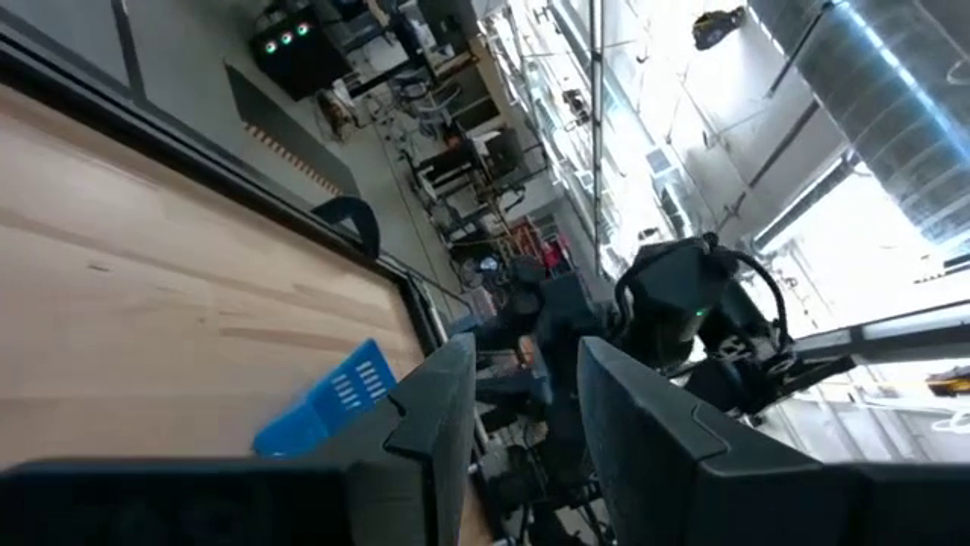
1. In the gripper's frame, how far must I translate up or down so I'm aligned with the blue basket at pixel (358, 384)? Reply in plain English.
Move 17.8 cm down.
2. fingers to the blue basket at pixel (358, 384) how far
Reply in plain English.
Approximately 34.9 cm.
